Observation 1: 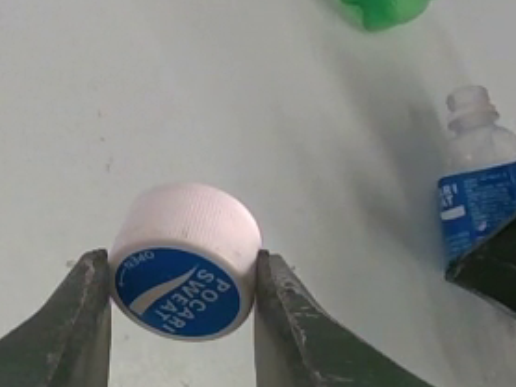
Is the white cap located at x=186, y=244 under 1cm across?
no
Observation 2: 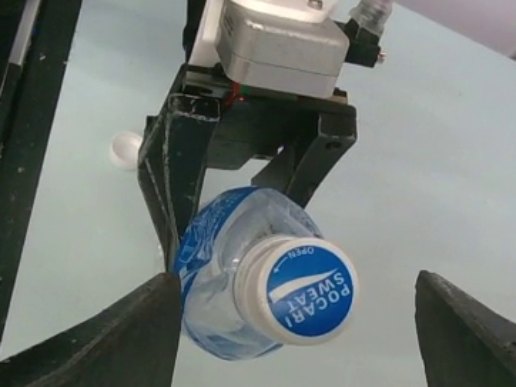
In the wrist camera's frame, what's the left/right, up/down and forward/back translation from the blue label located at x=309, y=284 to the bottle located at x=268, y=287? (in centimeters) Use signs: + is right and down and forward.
[-1, 0, 0]
